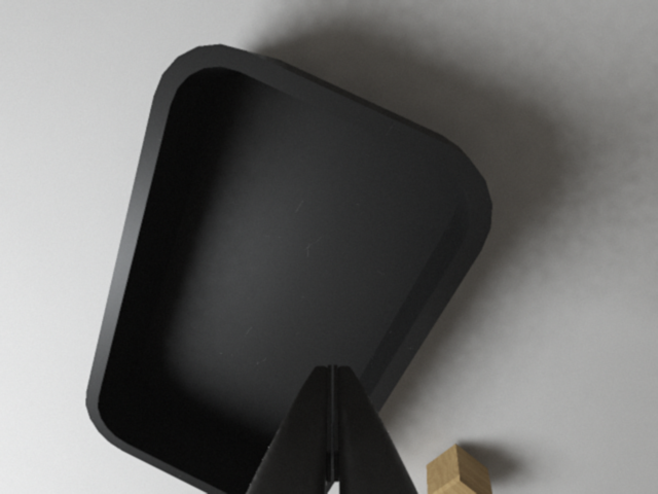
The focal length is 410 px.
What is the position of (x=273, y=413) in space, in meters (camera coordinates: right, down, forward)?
(-0.032, 0.097, 0.242)

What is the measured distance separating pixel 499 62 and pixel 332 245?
104 millimetres

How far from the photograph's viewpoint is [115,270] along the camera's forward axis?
183mm

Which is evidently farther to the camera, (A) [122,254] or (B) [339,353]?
(B) [339,353]

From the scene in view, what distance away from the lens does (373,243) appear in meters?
0.20

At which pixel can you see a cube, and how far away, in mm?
(457, 473), 210 mm

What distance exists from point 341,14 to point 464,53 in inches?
2.03

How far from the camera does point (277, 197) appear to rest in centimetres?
19.6

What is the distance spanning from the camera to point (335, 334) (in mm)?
216

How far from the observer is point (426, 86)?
171 mm

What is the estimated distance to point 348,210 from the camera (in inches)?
7.55

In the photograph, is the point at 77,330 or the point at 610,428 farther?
the point at 77,330

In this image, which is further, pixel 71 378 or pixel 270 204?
pixel 71 378

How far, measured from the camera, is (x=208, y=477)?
0.22 metres

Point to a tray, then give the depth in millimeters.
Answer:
[270, 260], 208 millimeters

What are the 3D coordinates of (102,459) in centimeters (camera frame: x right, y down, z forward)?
(-15.9, 14.9, 29.0)

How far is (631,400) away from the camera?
0.657ft

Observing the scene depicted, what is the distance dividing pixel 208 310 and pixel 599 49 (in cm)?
21.2

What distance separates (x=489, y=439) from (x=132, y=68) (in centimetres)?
26.0
